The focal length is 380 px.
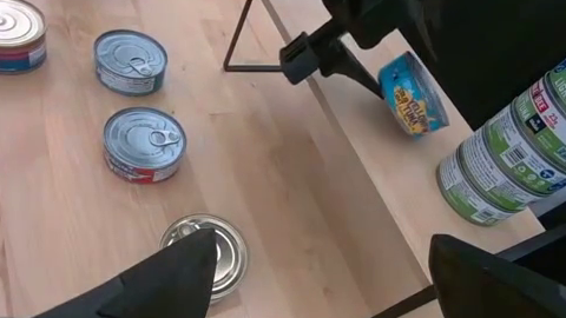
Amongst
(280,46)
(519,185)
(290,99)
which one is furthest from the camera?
(280,46)

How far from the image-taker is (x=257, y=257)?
1.376 feet

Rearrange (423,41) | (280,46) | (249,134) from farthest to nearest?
(280,46)
(249,134)
(423,41)

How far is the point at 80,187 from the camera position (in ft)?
1.289

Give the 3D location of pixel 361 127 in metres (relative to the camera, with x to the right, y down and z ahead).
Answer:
(0.079, -0.031, 0.383)

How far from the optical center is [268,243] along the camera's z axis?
0.436 m

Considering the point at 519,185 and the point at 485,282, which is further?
the point at 519,185

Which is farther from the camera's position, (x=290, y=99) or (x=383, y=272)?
(x=290, y=99)

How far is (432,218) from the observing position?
343 millimetres

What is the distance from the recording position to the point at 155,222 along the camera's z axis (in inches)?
15.75

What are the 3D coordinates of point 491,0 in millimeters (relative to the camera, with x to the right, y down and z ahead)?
(650, -494, 1193)

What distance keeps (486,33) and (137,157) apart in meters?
1.222

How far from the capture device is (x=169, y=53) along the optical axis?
1.825 ft

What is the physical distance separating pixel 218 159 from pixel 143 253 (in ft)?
0.494

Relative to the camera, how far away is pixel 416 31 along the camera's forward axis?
336mm

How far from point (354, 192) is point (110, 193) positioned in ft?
1.021

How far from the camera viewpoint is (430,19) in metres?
0.330

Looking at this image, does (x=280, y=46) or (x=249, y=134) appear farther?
(x=280, y=46)

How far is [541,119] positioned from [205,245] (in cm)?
28.9

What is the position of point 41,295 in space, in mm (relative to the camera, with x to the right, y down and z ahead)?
(-207, 117, 324)

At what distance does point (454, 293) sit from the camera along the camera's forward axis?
9.0cm

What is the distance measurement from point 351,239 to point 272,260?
4.57 inches

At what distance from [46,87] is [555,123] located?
506 mm
